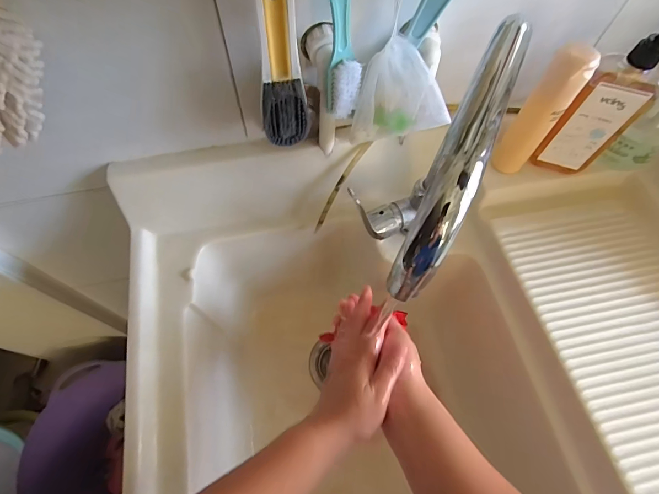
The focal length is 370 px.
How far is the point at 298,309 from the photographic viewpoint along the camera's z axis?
2.295ft

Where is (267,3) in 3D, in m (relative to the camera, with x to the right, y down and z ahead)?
(-0.052, -0.203, 0.298)

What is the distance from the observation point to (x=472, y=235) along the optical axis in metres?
0.526

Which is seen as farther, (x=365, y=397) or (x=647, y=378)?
(x=647, y=378)

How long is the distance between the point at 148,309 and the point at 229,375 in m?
0.174

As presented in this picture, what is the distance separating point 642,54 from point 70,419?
3.936ft

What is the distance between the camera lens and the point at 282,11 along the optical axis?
0.307 m

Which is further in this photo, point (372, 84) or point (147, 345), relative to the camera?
point (147, 345)

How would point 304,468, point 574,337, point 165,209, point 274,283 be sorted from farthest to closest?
point 274,283 → point 165,209 → point 574,337 → point 304,468

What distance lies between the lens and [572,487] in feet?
1.396

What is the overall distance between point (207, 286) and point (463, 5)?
0.497 meters

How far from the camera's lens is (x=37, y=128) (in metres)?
0.336

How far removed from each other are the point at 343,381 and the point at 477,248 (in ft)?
0.917

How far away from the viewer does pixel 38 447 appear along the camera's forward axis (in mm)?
814

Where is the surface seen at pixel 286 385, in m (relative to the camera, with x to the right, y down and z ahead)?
(-0.085, 0.266, 0.720)

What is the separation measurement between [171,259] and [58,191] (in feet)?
0.751

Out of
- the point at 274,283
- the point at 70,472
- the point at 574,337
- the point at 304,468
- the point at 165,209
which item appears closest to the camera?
the point at 304,468

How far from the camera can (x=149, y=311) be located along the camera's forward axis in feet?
1.524

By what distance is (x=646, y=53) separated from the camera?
37.3cm

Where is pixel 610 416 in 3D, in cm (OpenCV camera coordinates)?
(28.4, 17.2, 39.5)

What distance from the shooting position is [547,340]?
43.7 centimetres

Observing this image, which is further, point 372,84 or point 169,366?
point 169,366

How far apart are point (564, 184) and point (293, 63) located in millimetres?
403
